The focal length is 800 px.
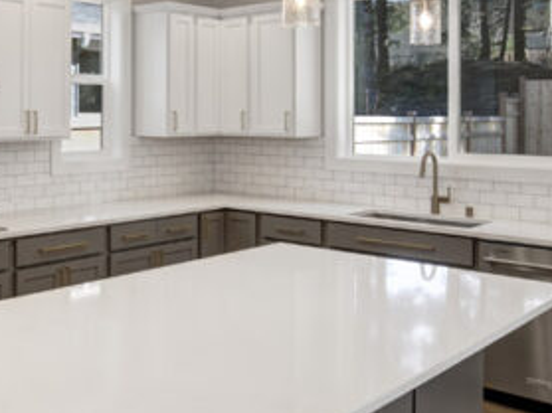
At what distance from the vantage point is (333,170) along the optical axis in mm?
5681

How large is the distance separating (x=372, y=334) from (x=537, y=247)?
223cm

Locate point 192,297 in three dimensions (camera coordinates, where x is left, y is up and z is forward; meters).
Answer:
(0.28, -0.30, 2.67)

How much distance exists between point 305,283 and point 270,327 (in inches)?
25.0

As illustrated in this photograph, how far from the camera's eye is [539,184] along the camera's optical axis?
4.95m

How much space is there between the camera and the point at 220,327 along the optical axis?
2.32 meters

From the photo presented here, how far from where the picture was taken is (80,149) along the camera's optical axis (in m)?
5.32

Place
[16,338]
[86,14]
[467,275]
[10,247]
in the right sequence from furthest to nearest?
1. [86,14]
2. [10,247]
3. [467,275]
4. [16,338]

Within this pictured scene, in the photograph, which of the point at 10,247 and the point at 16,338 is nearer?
the point at 16,338

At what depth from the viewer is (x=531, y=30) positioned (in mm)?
4991

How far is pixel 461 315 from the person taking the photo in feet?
8.51

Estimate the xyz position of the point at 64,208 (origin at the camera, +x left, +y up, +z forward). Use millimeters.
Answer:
(1371, -16, 5027)

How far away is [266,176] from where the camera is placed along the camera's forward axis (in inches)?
237

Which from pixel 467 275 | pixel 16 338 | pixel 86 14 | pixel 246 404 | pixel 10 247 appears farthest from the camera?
pixel 86 14

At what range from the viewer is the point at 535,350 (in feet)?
14.4

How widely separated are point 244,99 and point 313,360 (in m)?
3.85

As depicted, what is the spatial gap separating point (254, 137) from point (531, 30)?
195cm

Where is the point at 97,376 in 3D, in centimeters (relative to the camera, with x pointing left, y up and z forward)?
(42, -40, 183)

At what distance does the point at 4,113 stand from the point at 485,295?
2.73m

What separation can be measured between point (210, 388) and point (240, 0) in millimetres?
4637

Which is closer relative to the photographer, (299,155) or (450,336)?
(450,336)

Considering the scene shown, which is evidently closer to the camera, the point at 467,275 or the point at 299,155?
the point at 467,275

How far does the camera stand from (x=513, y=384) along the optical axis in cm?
447
